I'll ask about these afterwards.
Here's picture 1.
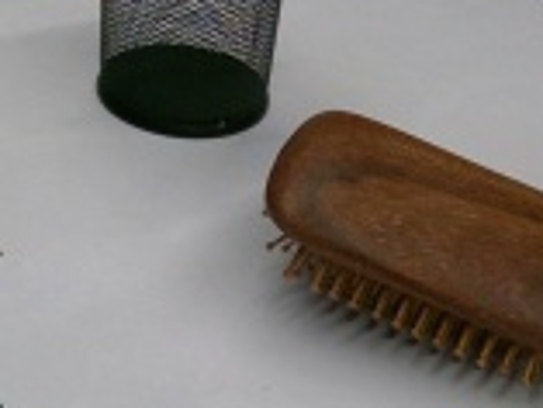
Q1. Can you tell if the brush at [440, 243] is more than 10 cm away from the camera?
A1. yes

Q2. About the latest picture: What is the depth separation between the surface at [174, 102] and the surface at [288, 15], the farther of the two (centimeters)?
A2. 14.9

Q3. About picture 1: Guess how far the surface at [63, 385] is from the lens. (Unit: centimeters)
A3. 22.3

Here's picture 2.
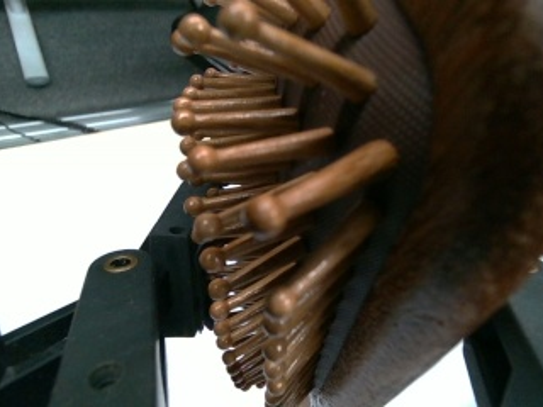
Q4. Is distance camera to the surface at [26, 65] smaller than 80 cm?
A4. no

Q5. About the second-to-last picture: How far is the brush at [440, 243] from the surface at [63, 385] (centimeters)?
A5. 12.4

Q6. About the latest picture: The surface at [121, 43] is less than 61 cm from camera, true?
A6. no

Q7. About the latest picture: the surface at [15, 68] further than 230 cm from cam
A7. no

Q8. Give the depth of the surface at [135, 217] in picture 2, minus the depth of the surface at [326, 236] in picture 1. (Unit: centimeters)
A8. 11.9

